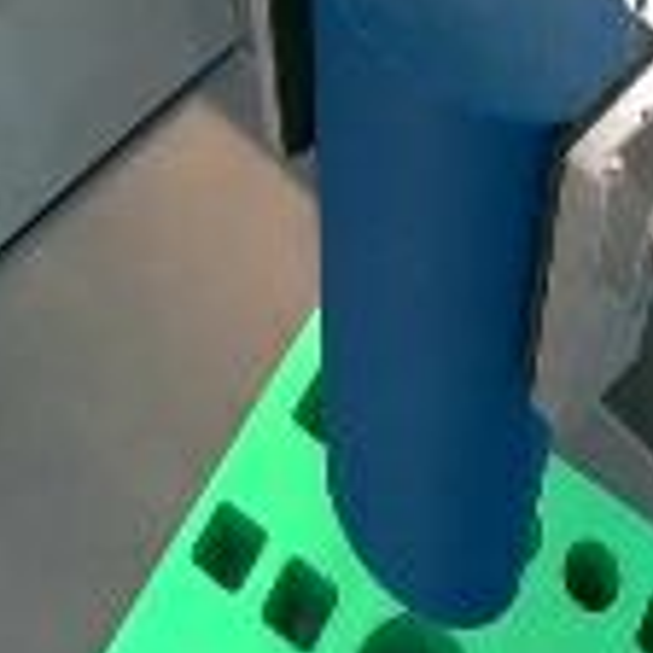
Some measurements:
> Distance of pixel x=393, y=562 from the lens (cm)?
18.0 cm
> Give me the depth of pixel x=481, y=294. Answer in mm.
136 mm
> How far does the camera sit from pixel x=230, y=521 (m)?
0.429 m
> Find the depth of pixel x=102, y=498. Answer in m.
0.479 m
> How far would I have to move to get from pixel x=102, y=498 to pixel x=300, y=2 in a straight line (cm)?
36.0 cm
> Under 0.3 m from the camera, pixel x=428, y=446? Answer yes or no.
yes
